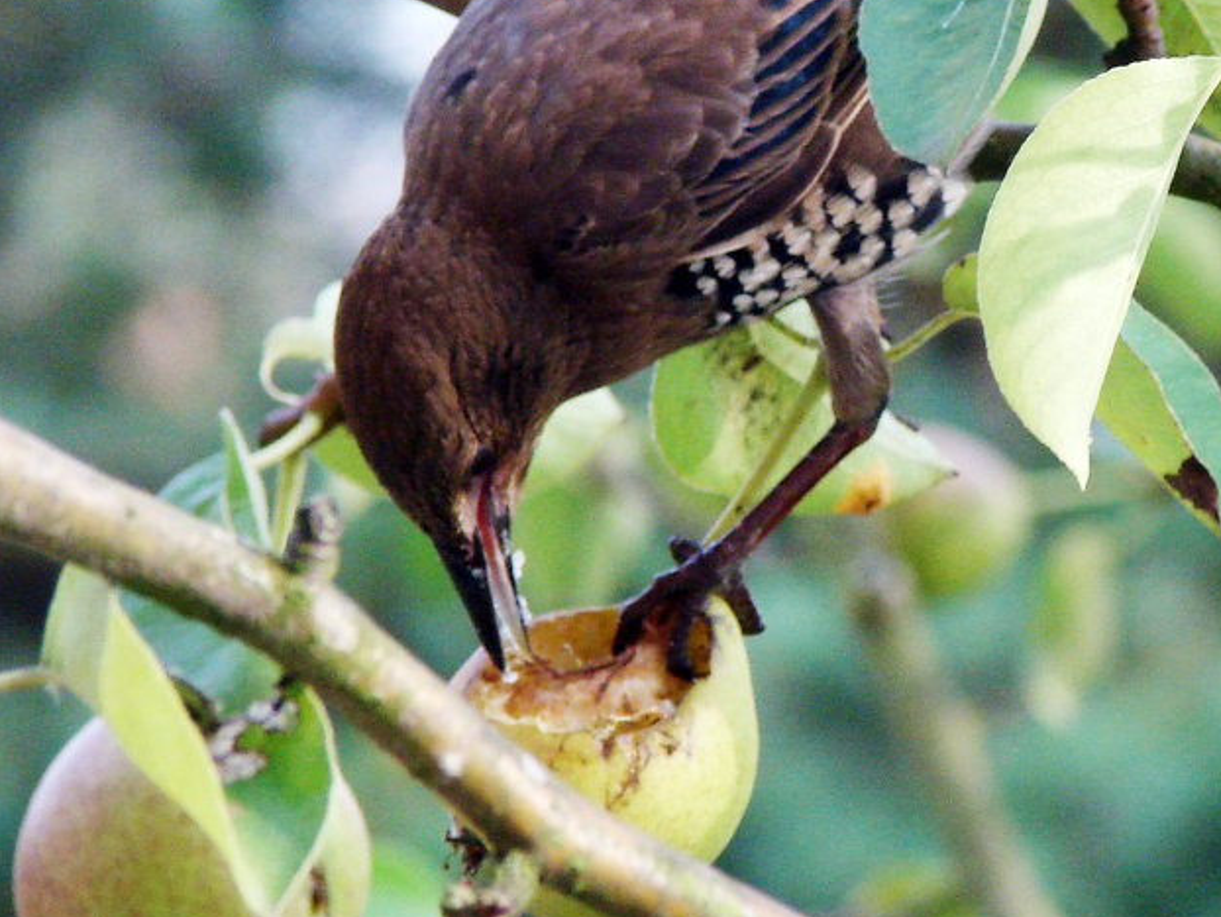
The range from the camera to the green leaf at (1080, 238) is 32.1 centimetres.
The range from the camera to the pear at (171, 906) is 37.7 centimetres.
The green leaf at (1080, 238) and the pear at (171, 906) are 14.8 centimetres apart.
